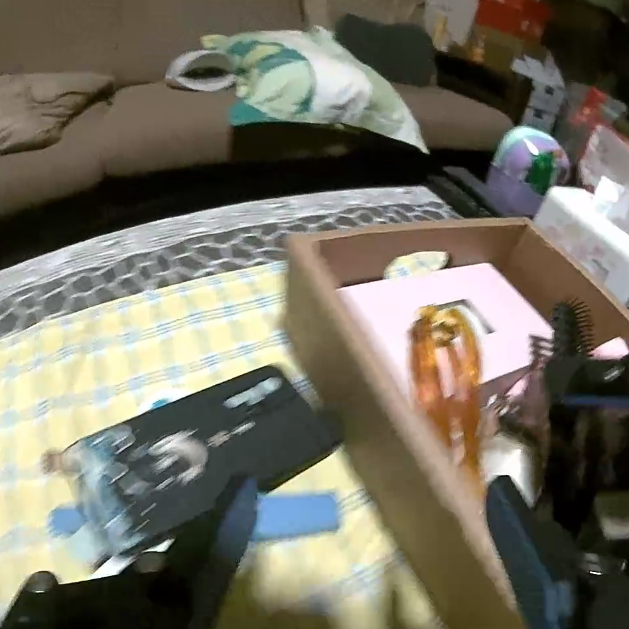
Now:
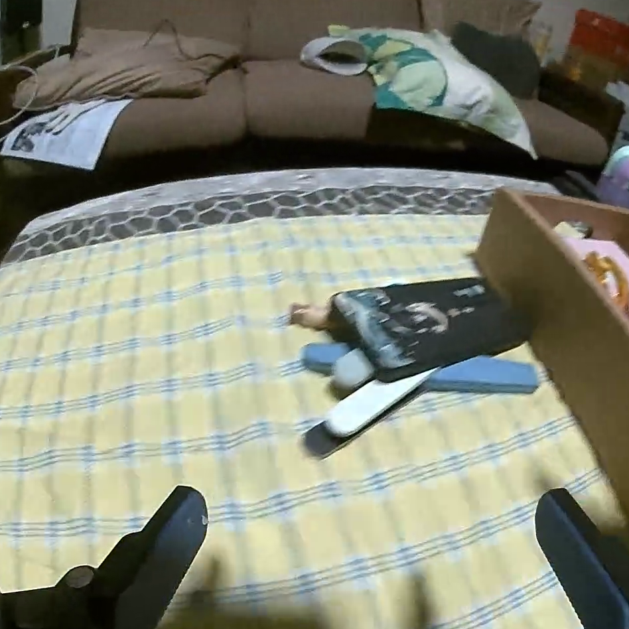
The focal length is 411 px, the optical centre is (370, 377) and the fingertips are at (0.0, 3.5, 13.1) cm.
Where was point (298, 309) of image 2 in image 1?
[54, 455]
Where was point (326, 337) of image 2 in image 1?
[75, 495]
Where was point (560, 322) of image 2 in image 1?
[368, 426]
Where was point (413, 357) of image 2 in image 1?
[144, 531]
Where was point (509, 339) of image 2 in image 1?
[301, 458]
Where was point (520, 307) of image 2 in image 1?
[329, 400]
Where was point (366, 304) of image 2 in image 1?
[101, 455]
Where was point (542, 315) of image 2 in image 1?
[350, 413]
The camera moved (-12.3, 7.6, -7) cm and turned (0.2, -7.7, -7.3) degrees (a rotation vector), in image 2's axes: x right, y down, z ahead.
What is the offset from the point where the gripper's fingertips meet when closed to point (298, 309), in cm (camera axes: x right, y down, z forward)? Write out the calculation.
Same point in image 1: (54, 455)
Lens distortion: too large to triangulate
Depth ≈ 28.9 cm
Right of the camera ≈ -5.2 cm
Down from the camera ≈ -4.9 cm
From the fingertips = (right, down, depth) - fingertips = (-5.2, -4.9, 28.9) - (0.0, 3.5, 13.1) = (-5.2, -8.4, 15.8) cm
Would closing now pinch that exact spot? no
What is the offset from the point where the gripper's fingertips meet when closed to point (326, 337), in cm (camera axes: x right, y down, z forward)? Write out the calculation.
Same point in image 1: (75, 495)
Lens distortion: too large to triangulate
Depth ≈ 29.4 cm
Right of the camera = (x - centre x) * depth / focal length = (326 - 370) * 29.4 / 411 = -3.1 cm
Down from the camera = (y - centre y) * depth / focal length = (337 - 377) * 29.4 / 411 = -2.9 cm
From the fingertips = (right, down, depth) - fingertips = (-3.1, -2.9, 29.4) - (0.0, 3.5, 13.1) = (-3.1, -6.4, 16.3) cm
Would closing now pinch that exact spot? no
